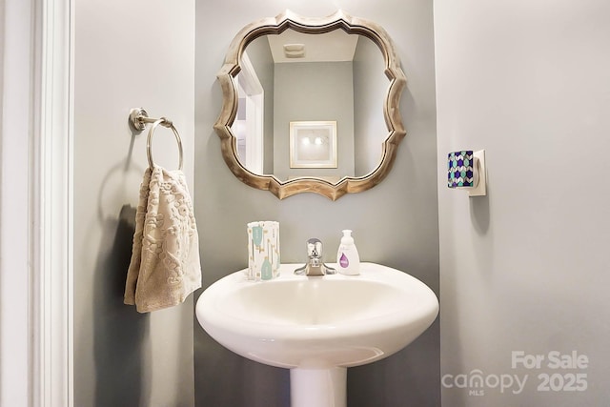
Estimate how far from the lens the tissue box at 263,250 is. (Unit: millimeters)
933
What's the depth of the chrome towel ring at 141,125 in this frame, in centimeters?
78.7
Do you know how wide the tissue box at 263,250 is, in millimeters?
85
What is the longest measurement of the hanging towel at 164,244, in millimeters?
298
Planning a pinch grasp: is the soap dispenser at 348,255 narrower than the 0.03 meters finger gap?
No
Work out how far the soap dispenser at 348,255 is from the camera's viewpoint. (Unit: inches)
37.9
